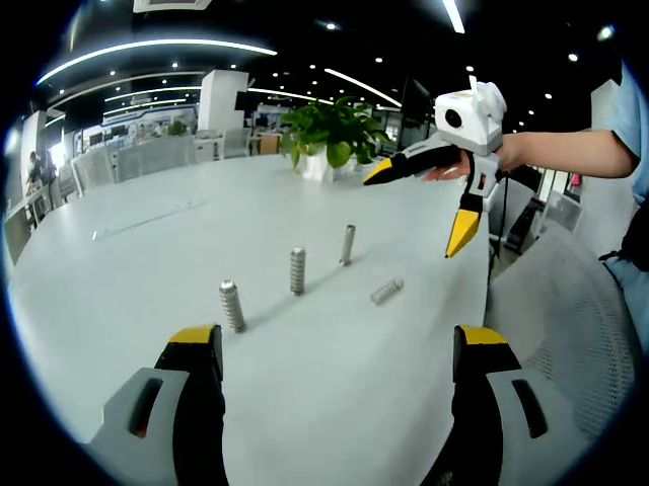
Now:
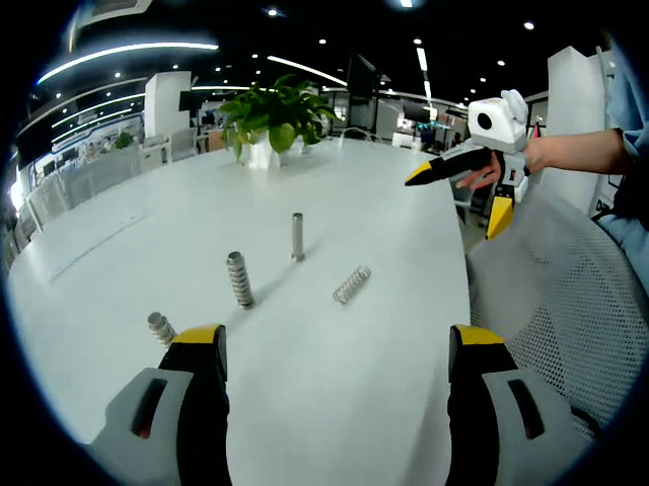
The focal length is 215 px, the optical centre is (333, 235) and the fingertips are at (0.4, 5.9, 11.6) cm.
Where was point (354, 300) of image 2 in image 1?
[387, 304]
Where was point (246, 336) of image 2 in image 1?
[290, 323]
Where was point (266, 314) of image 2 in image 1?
[309, 306]
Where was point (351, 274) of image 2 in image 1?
[387, 282]
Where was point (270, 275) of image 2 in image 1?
[317, 274]
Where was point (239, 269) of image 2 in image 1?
[301, 261]
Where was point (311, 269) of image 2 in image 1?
[355, 274]
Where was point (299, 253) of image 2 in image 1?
[346, 259]
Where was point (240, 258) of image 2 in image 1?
[303, 253]
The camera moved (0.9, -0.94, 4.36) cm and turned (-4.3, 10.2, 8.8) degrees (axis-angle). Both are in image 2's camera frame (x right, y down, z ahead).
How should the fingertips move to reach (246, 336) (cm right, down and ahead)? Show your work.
In image 1: (290, 323)
Lens distortion: too large to triangulate
Depth by eye ≈ 15.7 cm
Right of the camera ≈ -7.3 cm
Down from the camera ≈ 8.5 cm
From the fingertips = (right, down, depth) - fingertips = (-7.3, 8.5, 15.7) - (0.4, 5.9, 11.6) = (-7.7, 2.6, 4.1) cm
Between the fingers? no
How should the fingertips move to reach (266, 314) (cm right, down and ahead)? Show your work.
In image 1: (309, 306)
Lens distortion: too large to triangulate
Depth by eye ≈ 18.0 cm
Right of the camera ≈ -6.1 cm
Down from the camera ≈ 7.2 cm
From the fingertips = (right, down, depth) - fingertips = (-6.1, 7.2, 18.0) - (0.4, 5.9, 11.6) = (-6.5, 1.3, 6.4) cm
Between the fingers? no
